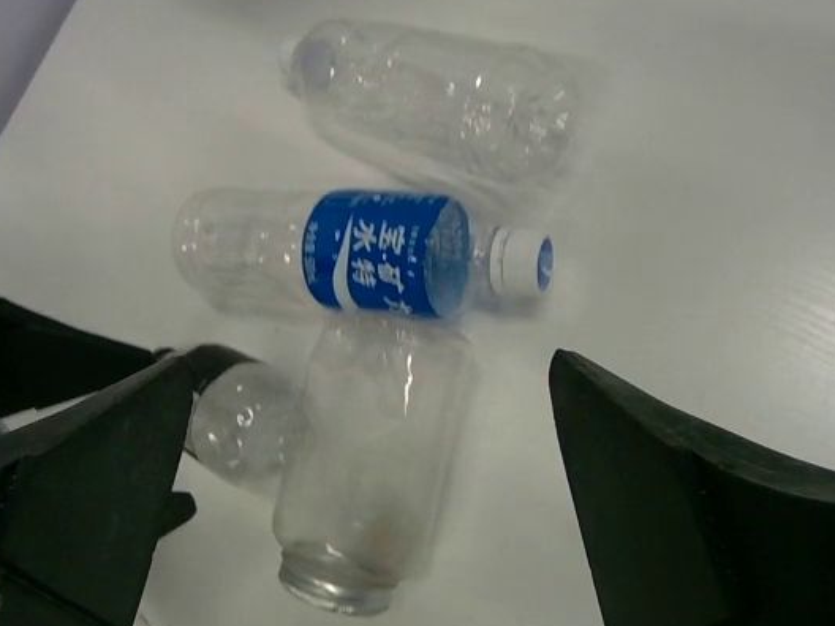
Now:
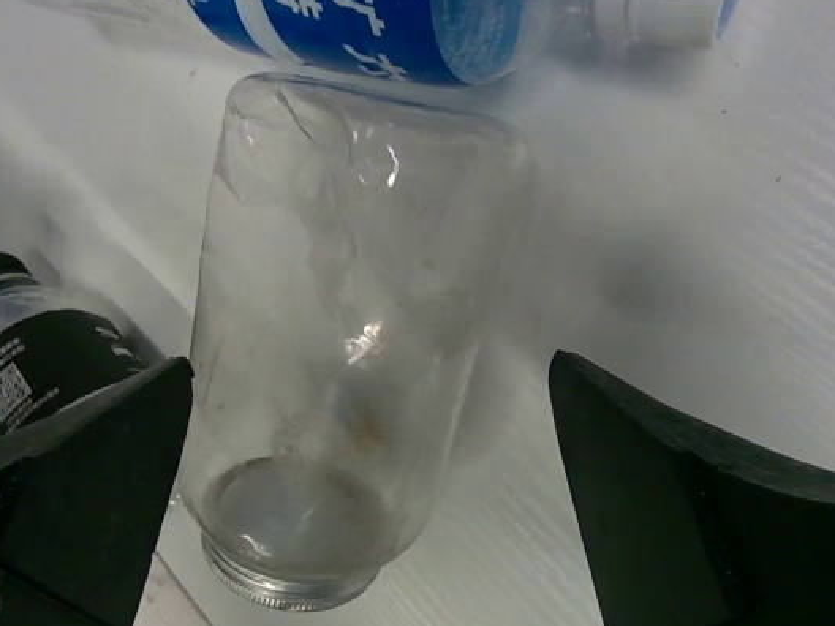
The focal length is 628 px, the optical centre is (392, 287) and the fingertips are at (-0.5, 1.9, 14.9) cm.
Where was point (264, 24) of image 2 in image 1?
[345, 291]
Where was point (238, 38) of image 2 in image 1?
[328, 299]
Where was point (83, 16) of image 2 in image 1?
[214, 299]
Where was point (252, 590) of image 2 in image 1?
[313, 596]
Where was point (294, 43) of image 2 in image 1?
[358, 299]
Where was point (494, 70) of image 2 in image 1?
[453, 309]
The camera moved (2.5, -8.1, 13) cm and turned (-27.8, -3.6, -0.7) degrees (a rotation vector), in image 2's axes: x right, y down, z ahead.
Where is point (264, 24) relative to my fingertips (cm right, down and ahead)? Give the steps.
Match in image 1: (345, 291)
Lens distortion: small
With the camera's turn undone = (345, 291) rotated by (27.8, 3.6, 0.7) degrees = (384, -39)
Disparity in x = 384 - 264 = 120 px
Pixels from centre = 384 - 392 = -8 px
Depth = (focal length * move right - pixels from centre * move ahead) / disparity = (628 * 2.5 - (-8) * 13) / 120 = (1570 - (-104)) / 120 = 1674 / 120 = 13.9 cm
Right of the camera = (x - centre x) * depth / focal length = (264 - 392) * 13.9 / 628 = -2.8 cm
Down from the camera = (y - centre y) * depth / focal length = (24 - 287) * 13.9 / 628 = -5.8 cm
Offset = (right, down, depth) - fingertips = (-2.8, -5.8, 13.9) - (-0.5, 1.9, 14.9) = (-2.3, -7.7, -1.0) cm
If I closed now, would that point be between the fingertips? no
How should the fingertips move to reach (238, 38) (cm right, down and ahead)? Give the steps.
Match in image 1: (328, 299)
Lens distortion: small
With the camera's turn undone = (328, 299) rotated by (27.8, 3.6, 0.7) degrees = (365, -29)
Disparity in x = 365 - 238 = 127 px
Pixels from centre = 365 - 392 = -27 px
Depth = (focal length * move right - pixels from centre * move ahead) / disparity = (628 * 2.5 - (-27) * 13) / 127 = (1570 - (-351)) / 127 = 1921 / 127 = 15.1 cm
Right of the camera = (x - centre x) * depth / focal length = (238 - 392) * 15.1 / 628 = -3.7 cm
Down from the camera = (y - centre y) * depth / focal length = (38 - 287) * 15.1 / 628 = -6.0 cm
Offset = (right, down, depth) - fingertips = (-3.7, -6.0, 15.1) - (-0.5, 1.9, 14.9) = (-3.2, -7.9, 0.2) cm
If I closed now, would that point be between the fingertips? no
